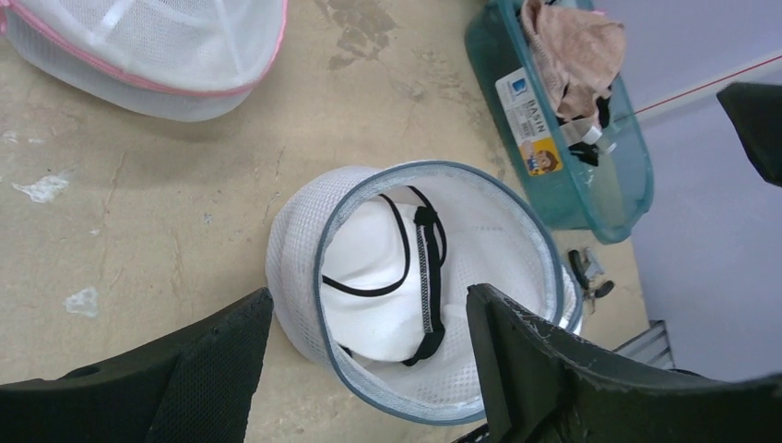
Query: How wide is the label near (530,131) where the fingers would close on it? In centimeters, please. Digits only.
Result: 4.0
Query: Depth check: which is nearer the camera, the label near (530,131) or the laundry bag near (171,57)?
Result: laundry bag
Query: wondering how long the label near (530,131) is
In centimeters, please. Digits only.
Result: 12.4
